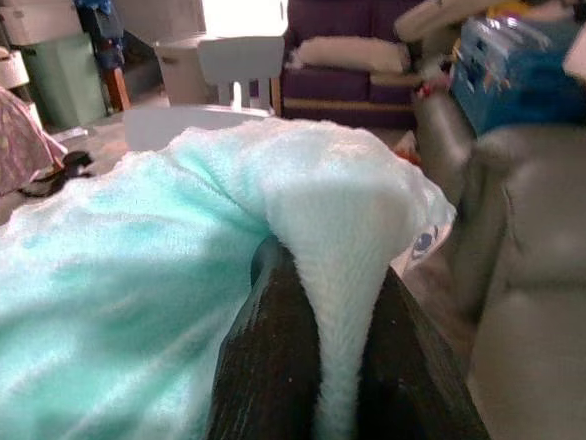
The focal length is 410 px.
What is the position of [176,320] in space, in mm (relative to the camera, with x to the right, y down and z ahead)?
(-29, 25, 102)

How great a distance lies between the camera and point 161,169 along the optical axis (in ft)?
0.40

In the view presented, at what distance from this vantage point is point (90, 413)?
3.44 inches

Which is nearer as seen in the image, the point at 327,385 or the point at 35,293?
the point at 327,385

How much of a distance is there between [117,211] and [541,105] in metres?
1.11

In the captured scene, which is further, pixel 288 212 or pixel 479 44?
pixel 479 44

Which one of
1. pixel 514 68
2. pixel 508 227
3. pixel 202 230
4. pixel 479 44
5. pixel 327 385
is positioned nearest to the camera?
pixel 327 385

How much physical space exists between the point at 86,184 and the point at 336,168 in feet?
0.32

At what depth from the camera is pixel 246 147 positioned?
0.360ft

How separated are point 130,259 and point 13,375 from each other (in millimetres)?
35

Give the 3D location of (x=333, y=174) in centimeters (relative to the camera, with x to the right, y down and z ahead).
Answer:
(0.7, -0.8, 7.4)

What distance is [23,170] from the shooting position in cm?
159.5

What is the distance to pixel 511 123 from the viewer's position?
102.3cm

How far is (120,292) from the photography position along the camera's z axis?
3.98 inches

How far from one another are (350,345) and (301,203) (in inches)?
0.98

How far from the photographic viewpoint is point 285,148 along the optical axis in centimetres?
9.6

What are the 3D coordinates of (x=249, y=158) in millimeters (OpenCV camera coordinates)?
(-11, -15, 102)

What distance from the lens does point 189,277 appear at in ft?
0.34

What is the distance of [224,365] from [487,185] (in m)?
1.06

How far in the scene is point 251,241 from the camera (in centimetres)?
10.6

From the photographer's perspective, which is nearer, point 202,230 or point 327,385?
point 327,385

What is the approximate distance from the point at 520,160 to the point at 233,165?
35.30 inches

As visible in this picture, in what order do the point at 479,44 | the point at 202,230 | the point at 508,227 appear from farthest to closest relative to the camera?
1. the point at 479,44
2. the point at 508,227
3. the point at 202,230
